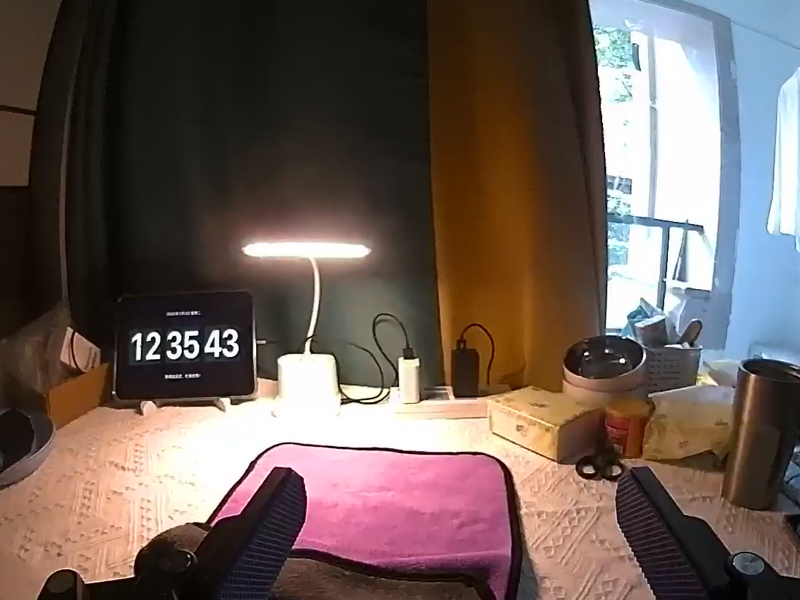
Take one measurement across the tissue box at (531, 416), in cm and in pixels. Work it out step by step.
True span ≈ 14.9 cm
Opposite edges: (489, 400), (595, 442)
Apparent span = √((595 - 489)² + (442 - 400)²) = 114 px
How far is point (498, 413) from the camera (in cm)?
58.2
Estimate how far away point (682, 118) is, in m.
2.052
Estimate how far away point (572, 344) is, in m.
0.689
